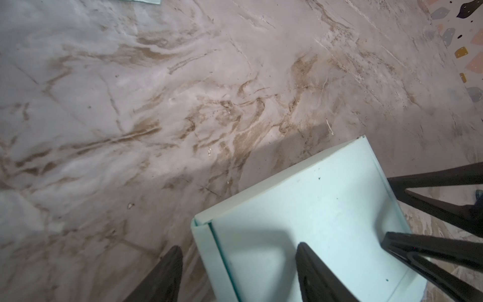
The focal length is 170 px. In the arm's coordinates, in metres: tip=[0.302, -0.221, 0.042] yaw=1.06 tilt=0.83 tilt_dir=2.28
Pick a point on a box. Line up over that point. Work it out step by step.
Box: at (308, 204)
Going straight down, the gripper lands at: (237, 257)
Gap right in the image ≈ 0.044 m
Gap up in the image ≈ 0.027 m
Image right, in the arm's axes = (cos(yaw), sin(yaw)) = (cos(1.06), sin(1.06)) = (0.489, 0.872)
Image up, in the arm's axes = (-sin(yaw), cos(yaw)) = (-0.872, 0.489)
Move = gap right × image right + gap up × image up = 0.044 × (0.489, 0.872) + 0.027 × (-0.872, 0.489) = (-0.002, 0.052) m
Target = tip + move = (0.302, -0.221) + (-0.002, 0.052) = (0.300, -0.169) m
Distance to move = √((-0.002)² + 0.052²) = 0.052 m
Lined up to begin with (within 0.02 m)? 0.052 ≥ 0.02, so no
